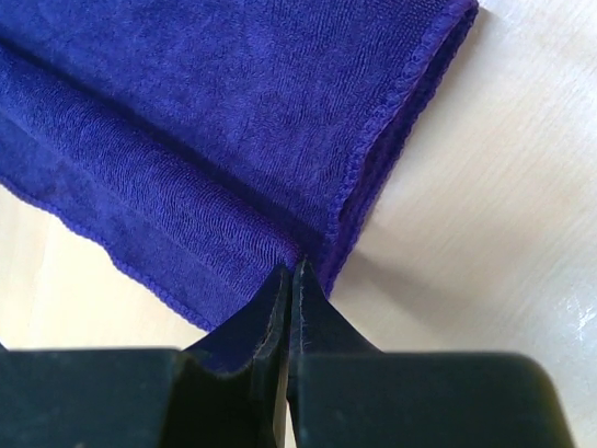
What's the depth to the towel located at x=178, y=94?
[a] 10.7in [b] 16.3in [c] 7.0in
[c]
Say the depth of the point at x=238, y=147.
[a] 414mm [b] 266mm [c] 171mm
[c]
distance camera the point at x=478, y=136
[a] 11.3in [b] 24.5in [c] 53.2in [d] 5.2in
[d]
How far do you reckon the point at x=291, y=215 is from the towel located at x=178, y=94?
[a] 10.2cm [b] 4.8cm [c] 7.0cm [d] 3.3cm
[c]
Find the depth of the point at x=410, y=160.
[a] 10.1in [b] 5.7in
[b]
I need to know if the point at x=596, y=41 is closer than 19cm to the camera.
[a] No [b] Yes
[b]
